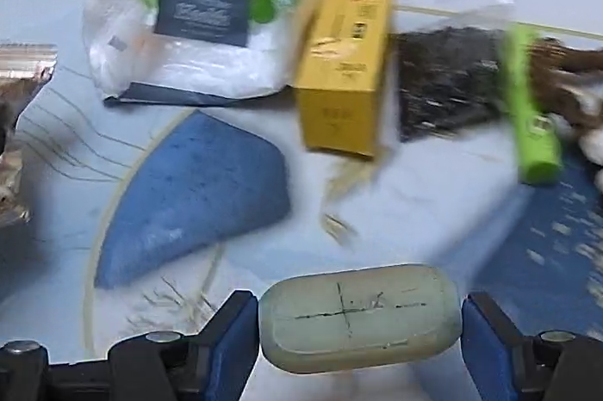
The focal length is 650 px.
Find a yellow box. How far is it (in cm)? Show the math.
Position in the image: (345, 70)
Edge pixels: (297, 64), (384, 74)
Size in pixels = sqrt((384 - 297)**2 + (74 - 64)**2) = 88 px
Actual size ~ 3.5 cm
Depth = focal length * actual size / size in pixels = 650 * 3.5 / 88 = 25.9 cm
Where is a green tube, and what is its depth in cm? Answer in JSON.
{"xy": [526, 113], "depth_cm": 26.1}
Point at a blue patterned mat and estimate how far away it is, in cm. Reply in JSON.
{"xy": [195, 181], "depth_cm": 26.1}
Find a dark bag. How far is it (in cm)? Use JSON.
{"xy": [444, 87], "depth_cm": 26.6}
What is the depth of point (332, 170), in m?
0.264
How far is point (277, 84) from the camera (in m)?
0.272
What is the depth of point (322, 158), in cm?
26.8
